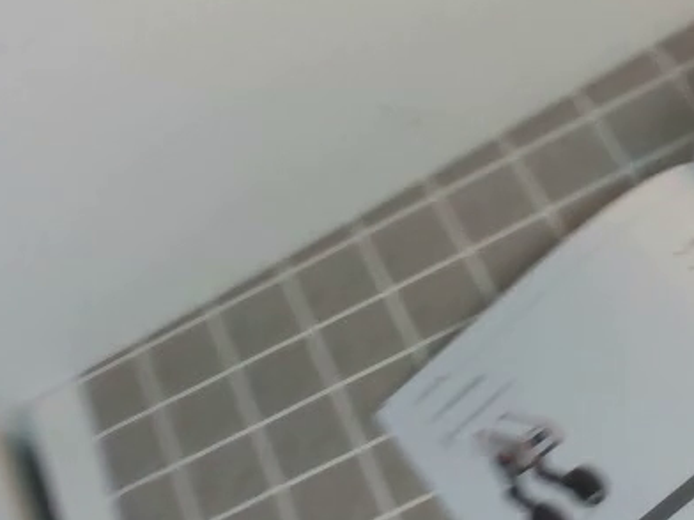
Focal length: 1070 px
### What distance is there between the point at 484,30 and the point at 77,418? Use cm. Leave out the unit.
32.4

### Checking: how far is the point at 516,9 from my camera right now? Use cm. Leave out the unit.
55.8

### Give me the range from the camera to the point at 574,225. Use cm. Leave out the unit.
58.4

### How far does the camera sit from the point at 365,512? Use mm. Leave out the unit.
541

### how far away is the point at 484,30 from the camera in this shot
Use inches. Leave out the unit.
22.0

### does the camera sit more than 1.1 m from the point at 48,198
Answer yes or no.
No

